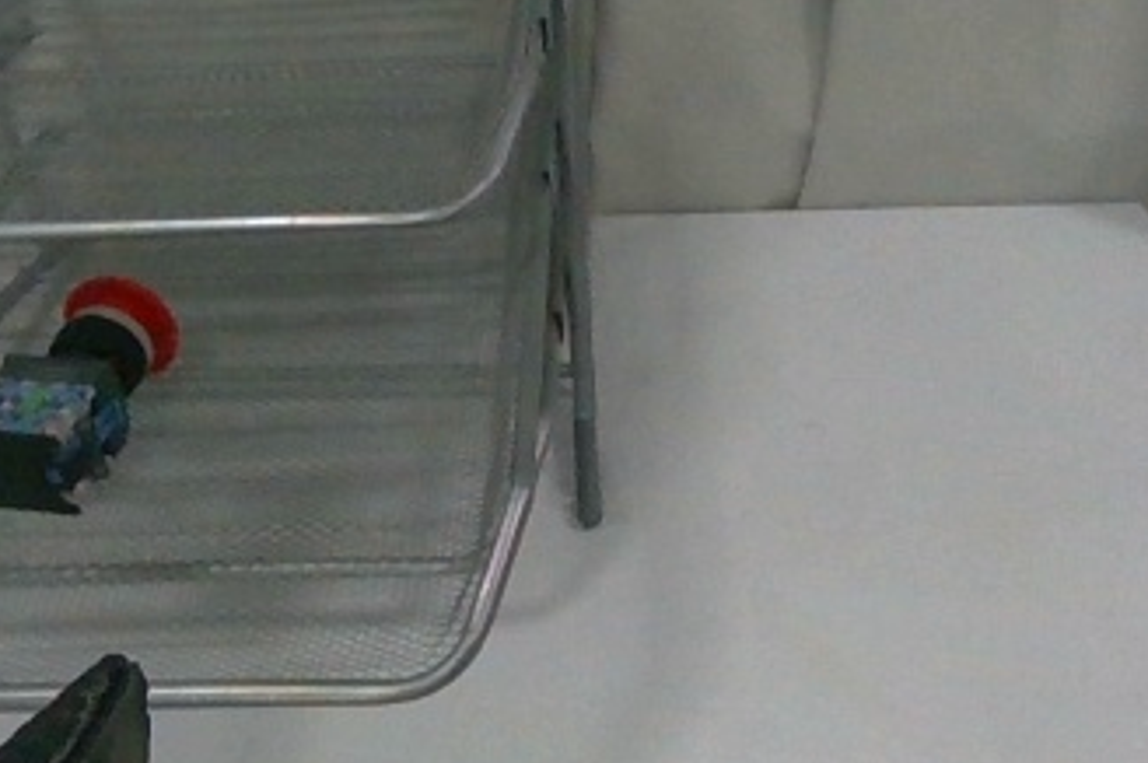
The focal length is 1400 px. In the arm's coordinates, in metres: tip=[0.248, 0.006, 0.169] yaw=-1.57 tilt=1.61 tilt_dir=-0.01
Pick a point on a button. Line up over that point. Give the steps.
Button: at (68, 397)
Going straight down, the gripper lands: below the picture
Gap right in the picture ≈ -0.150 m
Gap up in the picture ≈ 0.269 m
Picture right, in the arm's axes = (cos(yaw), sin(yaw)) = (cos(-1.57), sin(-1.57)) = (0.001, -1.000)
Picture up, in the arm's axes = (-sin(yaw), cos(yaw)) = (1.000, 0.001)
Move = gap right × picture right + gap up × picture up = -0.150 × (0.001, -1.000) + 0.269 × (1.000, 0.001) = (0.269, 0.150) m
New position = tip + move = (0.248, 0.006) + (0.269, 0.150) = (0.517, 0.156) m
Length of the move = √(0.269² + 0.150²) = 0.308 m
Lined up before moving (within 0.02 m)? 0.308 ≥ 0.02, so no
